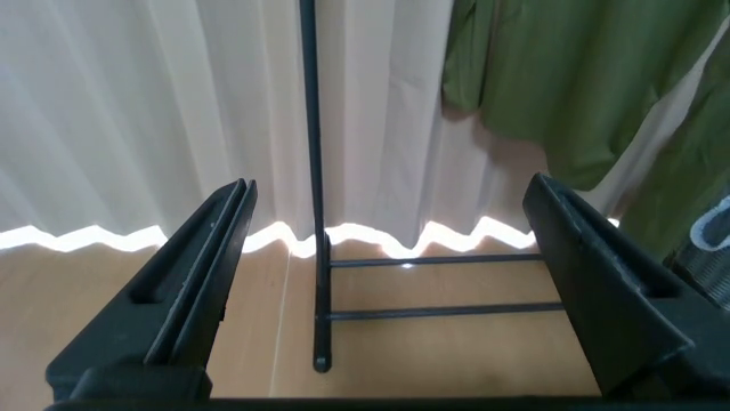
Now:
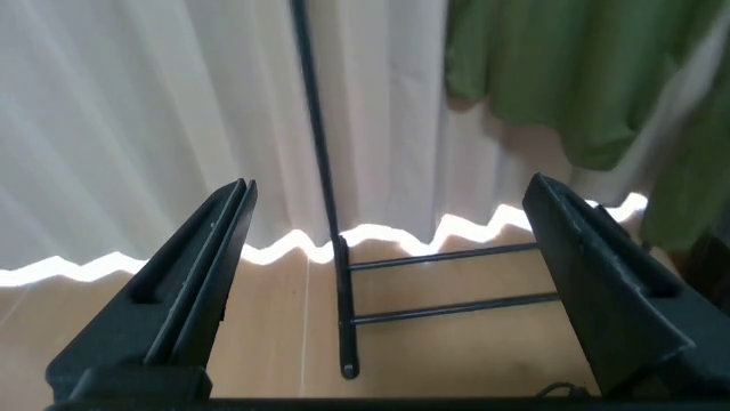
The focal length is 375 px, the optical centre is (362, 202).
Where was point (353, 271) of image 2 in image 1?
[333, 267]
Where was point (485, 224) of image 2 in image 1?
[467, 234]
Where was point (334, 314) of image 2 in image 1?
[312, 309]
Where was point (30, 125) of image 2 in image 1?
[20, 89]
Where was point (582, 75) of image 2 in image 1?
[571, 98]
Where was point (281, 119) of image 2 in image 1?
[277, 110]
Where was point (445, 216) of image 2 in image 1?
[429, 223]
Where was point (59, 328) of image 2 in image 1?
[28, 300]
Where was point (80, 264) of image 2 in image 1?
[56, 235]
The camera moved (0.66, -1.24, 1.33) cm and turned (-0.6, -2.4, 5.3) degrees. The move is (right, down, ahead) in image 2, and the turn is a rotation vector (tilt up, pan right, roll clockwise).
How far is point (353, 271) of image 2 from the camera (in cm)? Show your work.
In image 1: (333, 267)
Lens distortion: small
Without the rotation = (333, 267) rotated by (0.6, 2.4, -5.3) degrees = (355, 265)
Shift in y = 265 - 271 = -6 px, too small to triangulate
Depth ≈ 102.4 cm
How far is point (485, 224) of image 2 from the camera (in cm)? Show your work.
In image 1: (467, 234)
Lens distortion: small
Without the rotation = (467, 234) rotated by (0.6, 2.4, -5.3) degrees = (486, 220)
Shift in y = 220 - 224 = -4 px, too small to triangulate
Depth ≈ 104.1 cm
